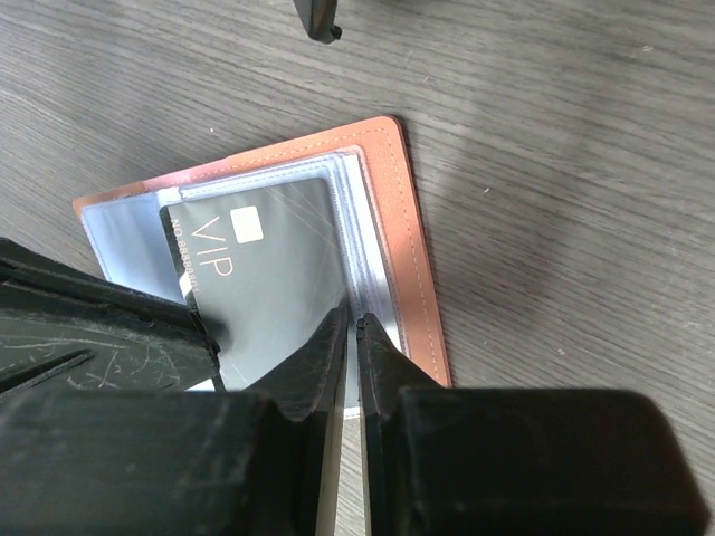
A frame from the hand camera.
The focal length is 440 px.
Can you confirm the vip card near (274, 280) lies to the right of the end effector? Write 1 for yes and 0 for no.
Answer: 0
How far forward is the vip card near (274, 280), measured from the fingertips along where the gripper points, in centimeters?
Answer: 1.1 centimetres.
